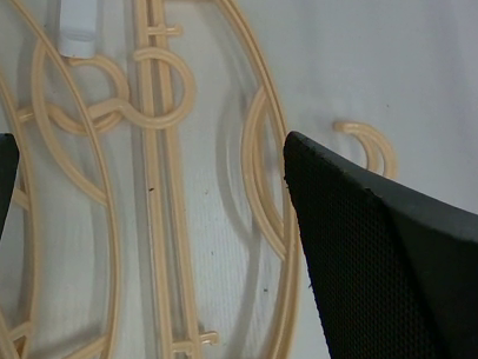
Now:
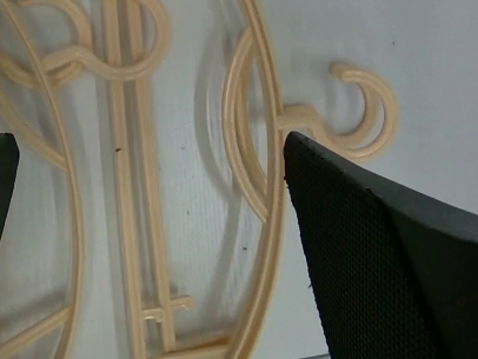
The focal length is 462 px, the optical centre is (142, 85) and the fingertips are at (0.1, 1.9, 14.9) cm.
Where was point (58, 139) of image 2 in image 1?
[99, 177]
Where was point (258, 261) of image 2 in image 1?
[278, 302]
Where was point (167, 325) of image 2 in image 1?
[196, 358]
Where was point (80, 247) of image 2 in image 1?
[116, 280]
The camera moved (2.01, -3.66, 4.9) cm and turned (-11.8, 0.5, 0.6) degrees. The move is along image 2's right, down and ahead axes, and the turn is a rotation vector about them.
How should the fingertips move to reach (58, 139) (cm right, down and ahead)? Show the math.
Same point in image 1: (99, 177)
Lens distortion: small
Corrected for the turn = (99, 177) rotated by (11.8, -0.5, -0.6) degrees = (96, 81)
Parallax in y = 81 − 139 = -58 px
Pixels from centre = 81 − 85 = -4 px
Depth = (focal length × move down − pixels from centre × move ahead) / parallax = (462 × (-3.66) − (-4) × 4.9) / (-58) = (-1690.92 − (-19.6)) / (-58) = -1671.32 / (-58) = 28.8 cm
Right of the camera = (x − centre x) × depth / focal length = (58 − 142) × 28.8 / 462 = -5.2 cm
Down from the camera = (y − centre y) × depth / focal length = (139 − 85) × 28.8 / 462 = 3.4 cm
Offset = (right, down, depth) − fingertips = (-5.2, 3.4, 28.8) − (0.1, 1.9, 14.9) = (-5.3, 1.5, 13.9) cm
Would closing now pinch that exact spot? no
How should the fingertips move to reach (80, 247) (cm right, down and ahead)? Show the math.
Same point in image 1: (116, 280)
Lens distortion: small
Corrected for the turn = (116, 280) rotated by (11.8, -0.5, -0.6) degrees = (115, 176)
Parallax in y = 176 − 247 = -71 px
Pixels from centre = 176 − 85 = 91 px
Depth = (focal length × move down − pixels from centre × move ahead) / parallax = (462 × (-3.66) − 91 × 4.9) / (-71) = (-1690.92 − 445.9) / (-71) = -2136.82 / (-71) = 30.1 cm
Right of the camera = (x − centre x) × depth / focal length = (80 − 142) × 30.1 / 462 = -4.0 cm
Down from the camera = (y − centre y) × depth / focal length = (247 − 85) × 30.1 / 462 = 10.6 cm
Offset = (right, down, depth) − fingertips = (-4.0, 10.6, 30.1) − (0.1, 1.9, 14.9) = (-4.1, 8.7, 15.2) cm
Would closing now pinch that exact spot? no
